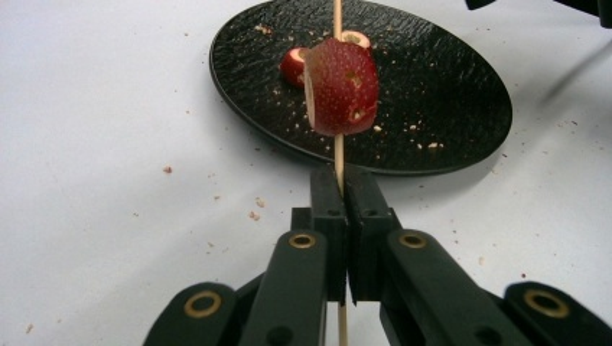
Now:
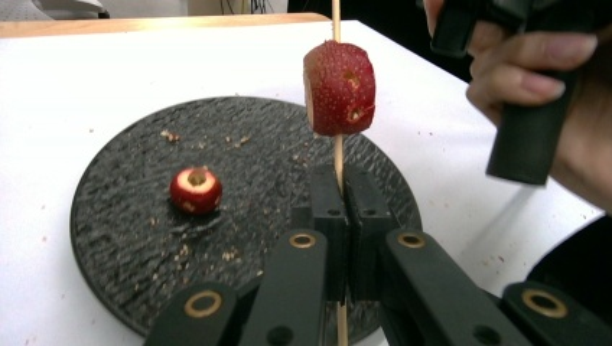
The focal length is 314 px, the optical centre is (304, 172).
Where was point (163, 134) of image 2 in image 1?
[257, 28]
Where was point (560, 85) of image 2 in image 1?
out of view
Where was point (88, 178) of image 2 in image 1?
[215, 57]
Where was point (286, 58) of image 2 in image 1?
out of view
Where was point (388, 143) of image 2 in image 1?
hidden
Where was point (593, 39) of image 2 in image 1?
out of view
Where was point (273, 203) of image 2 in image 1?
hidden
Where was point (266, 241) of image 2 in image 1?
hidden
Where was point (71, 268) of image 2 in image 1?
[217, 131]
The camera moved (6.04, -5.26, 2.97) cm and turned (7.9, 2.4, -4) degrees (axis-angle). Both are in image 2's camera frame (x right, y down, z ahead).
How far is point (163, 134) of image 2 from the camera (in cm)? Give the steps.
Match in image 1: (257, 28)
Lens distortion: small
Corrected for the turn = (257, 28) rotated by (-7.9, -2.4, 4) degrees = (255, 74)
Shift in x = 255 - 163 = 92 px
Pixels from centre = 255 - 304 = -49 px
Depth = (focal length * move right - pixels from centre * move ahead) / shift = (314 * 6.04 - (-49) * 2.97) / 92 = (1896.56 - (-145.53)) / 92 = 2042.09 / 92 = 22.2 cm
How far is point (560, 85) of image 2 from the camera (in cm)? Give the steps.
Match in image 1: out of view, so can't triangulate
Depth by eye ~ 12.3 cm
